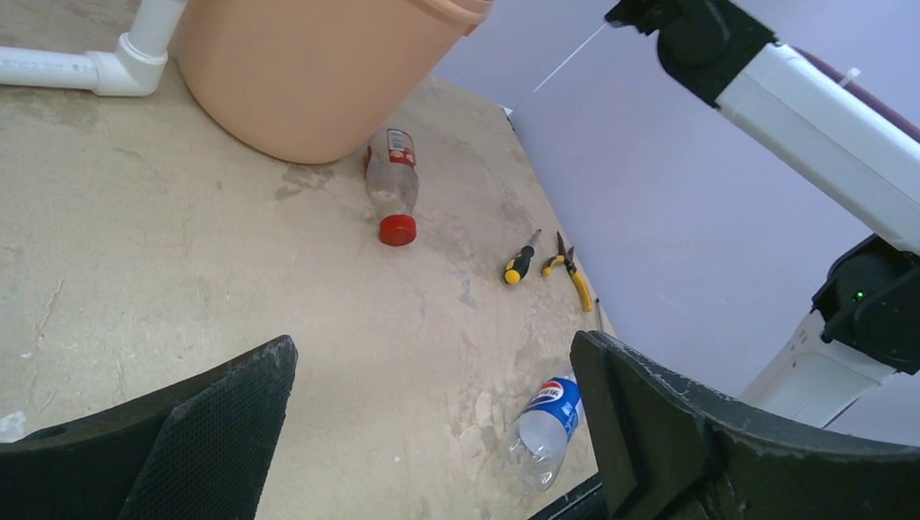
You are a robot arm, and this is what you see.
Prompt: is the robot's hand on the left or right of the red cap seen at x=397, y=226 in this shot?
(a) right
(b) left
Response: a

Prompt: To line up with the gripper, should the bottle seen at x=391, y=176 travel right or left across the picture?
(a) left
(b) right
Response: b

